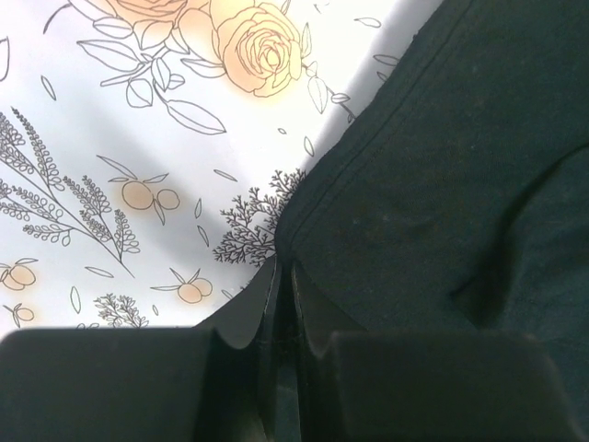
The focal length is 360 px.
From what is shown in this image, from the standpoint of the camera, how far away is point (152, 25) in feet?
0.35

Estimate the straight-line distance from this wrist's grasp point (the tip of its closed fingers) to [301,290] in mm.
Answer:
41

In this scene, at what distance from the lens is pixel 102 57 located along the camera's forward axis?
111 millimetres

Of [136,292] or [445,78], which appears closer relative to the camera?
[445,78]

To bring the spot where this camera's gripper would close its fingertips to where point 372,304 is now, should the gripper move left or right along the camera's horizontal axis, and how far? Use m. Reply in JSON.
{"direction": "right", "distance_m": 0.040}

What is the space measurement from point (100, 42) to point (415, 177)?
0.379 ft

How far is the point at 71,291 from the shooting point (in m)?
0.15

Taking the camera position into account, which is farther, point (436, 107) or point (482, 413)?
point (436, 107)

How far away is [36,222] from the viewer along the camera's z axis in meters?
0.13

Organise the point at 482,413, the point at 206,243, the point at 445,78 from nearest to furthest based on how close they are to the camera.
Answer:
the point at 482,413, the point at 445,78, the point at 206,243

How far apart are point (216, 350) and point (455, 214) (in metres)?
0.13

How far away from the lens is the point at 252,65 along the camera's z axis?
0.381 feet

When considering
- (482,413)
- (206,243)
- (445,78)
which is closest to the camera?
(482,413)

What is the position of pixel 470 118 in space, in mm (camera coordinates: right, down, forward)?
(66, -38, 128)

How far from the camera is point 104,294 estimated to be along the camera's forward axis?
15.0cm

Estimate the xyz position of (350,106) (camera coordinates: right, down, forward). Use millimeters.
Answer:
(22, -41, 125)

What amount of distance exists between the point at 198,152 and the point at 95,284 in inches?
2.84

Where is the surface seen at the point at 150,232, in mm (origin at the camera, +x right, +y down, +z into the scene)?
(-53, 3, 139)

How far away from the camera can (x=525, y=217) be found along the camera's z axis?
14.7cm

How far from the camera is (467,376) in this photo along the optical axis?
31mm

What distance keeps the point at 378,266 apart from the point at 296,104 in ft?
0.25

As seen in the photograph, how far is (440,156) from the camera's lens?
0.13 meters

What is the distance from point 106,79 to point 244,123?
0.149 feet

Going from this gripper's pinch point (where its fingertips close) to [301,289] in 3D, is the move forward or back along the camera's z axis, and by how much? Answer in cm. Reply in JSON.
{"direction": "back", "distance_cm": 4.0}

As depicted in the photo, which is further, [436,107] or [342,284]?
[342,284]

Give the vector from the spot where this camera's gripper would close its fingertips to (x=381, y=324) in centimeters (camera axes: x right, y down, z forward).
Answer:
(4.6, 3.0, 2.2)

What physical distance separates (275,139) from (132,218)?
62 mm
